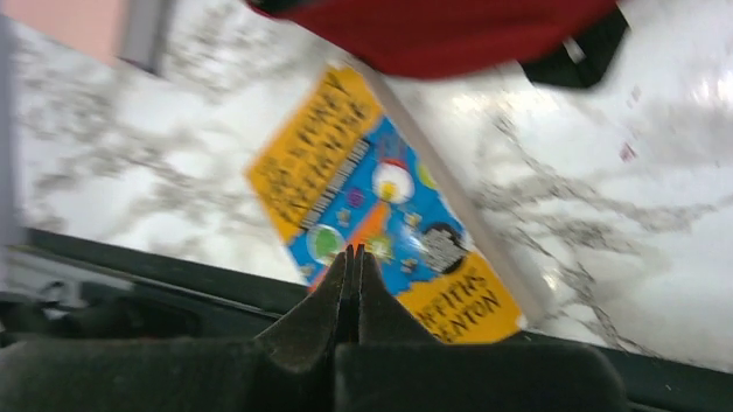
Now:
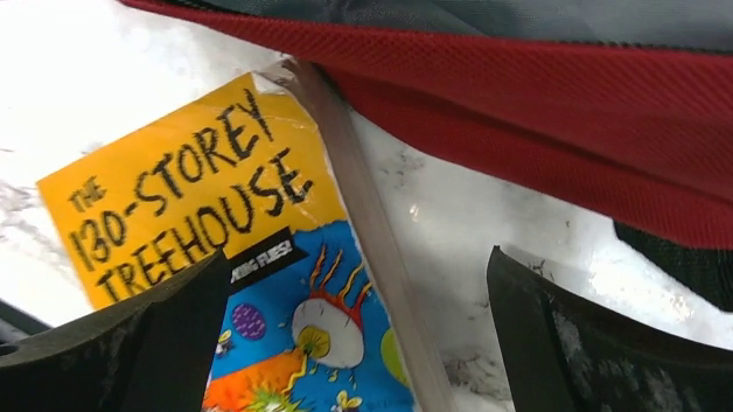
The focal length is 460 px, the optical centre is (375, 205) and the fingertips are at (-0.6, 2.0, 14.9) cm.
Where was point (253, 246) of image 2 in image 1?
[350, 153]
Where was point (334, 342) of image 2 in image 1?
[397, 186]
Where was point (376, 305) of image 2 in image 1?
[410, 151]
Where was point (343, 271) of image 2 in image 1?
[392, 142]
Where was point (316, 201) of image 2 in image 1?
[372, 113]
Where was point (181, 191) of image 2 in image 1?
[311, 142]
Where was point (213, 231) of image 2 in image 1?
[330, 155]
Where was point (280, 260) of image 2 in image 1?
[364, 154]
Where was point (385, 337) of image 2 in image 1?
[418, 166]
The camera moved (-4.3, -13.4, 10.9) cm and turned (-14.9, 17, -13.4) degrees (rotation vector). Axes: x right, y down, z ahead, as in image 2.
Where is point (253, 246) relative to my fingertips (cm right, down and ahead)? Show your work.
Same point in image 1: (350, 153)
Lens distortion: small
Corrected for the turn = (350, 153) rotated by (14.9, -17, 13.4) degrees = (230, -4)
Shift in y = -4 - 246 = -250 px
Pixels from centre = -4 - 205 = -209 px
Depth = (focal length * move down - pixels from centre * move ahead) / shift = (460 * (-13.4) - (-209) * 10.9) / (-250) = (-6164 - (-2278.1)) / (-250) = -3885.9 / (-250) = 15.5 cm
Right of the camera = (x - centre x) * depth / focal length = (253 - 375) * 15.5 / 460 = -4.1 cm
Down from the camera = (y - centre y) * depth / focal length = (246 - 205) * 15.5 / 460 = 1.4 cm
From the fingertips = (right, down, depth) - fingertips = (-4.1, 1.4, 15.5) - (-0.6, 2.0, 14.9) = (-3.5, -0.6, 0.6) cm
If I closed now, would that point be between the fingertips? maybe
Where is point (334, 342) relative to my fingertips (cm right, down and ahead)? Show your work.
Same point in image 1: (397, 186)
Lens distortion: small
Corrected for the turn = (397, 186) rotated by (14.9, -17, 13.4) degrees = (275, 49)
Shift in y = 49 - 342 = -293 px
Pixels from centre = 49 - 205 = -156 px
Depth = (focal length * move down - pixels from centre * move ahead) / shift = (460 * (-13.4) - (-156) * 10.9) / (-293) = (-6164 - (-1700.4)) / (-293) = -4463.6 / (-293) = 15.2 cm
Right of the camera = (x - centre x) * depth / focal length = (334 - 375) * 15.2 / 460 = -1.4 cm
Down from the camera = (y - centre y) * depth / focal length = (342 - 205) * 15.2 / 460 = 4.5 cm
From the fingertips = (right, down, depth) - fingertips = (-1.4, 4.5, 15.2) - (-0.6, 2.0, 14.9) = (-0.8, 2.5, 0.3) cm
If I closed now, would that point be between the fingertips? no
